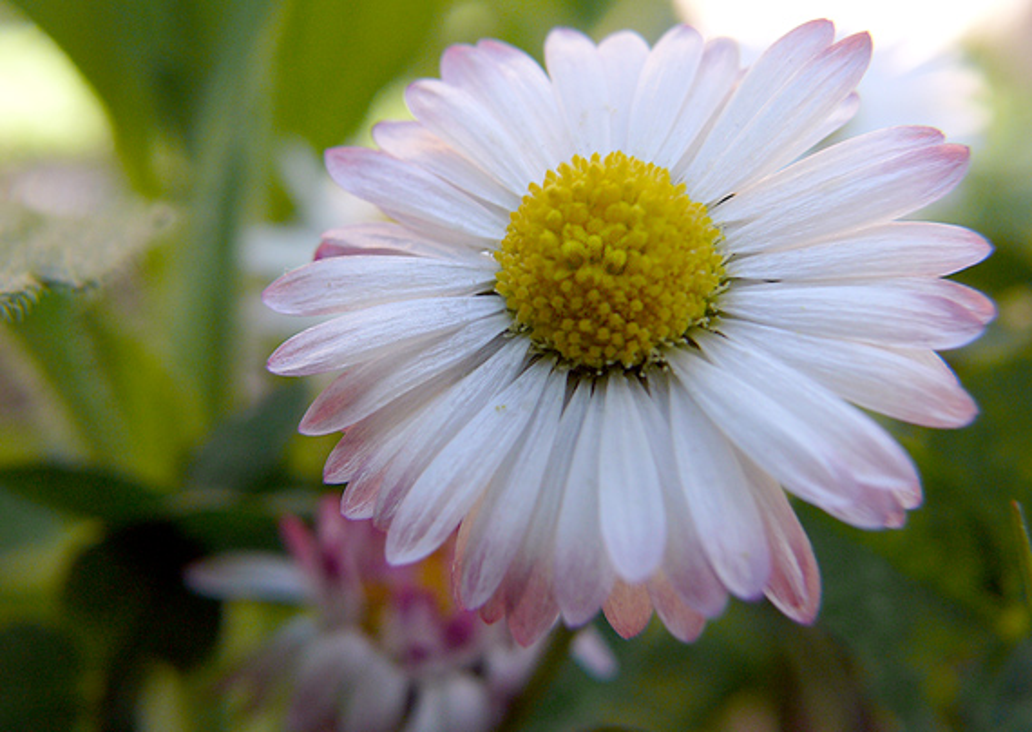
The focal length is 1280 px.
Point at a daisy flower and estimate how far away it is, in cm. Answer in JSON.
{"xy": [634, 325], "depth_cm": 4.2}
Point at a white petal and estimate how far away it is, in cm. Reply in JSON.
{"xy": [869, 312], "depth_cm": 3.9}
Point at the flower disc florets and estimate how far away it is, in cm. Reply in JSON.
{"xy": [609, 261], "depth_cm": 4.3}
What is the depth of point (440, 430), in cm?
4.0
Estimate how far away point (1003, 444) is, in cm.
5.6
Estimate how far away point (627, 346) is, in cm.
4.2
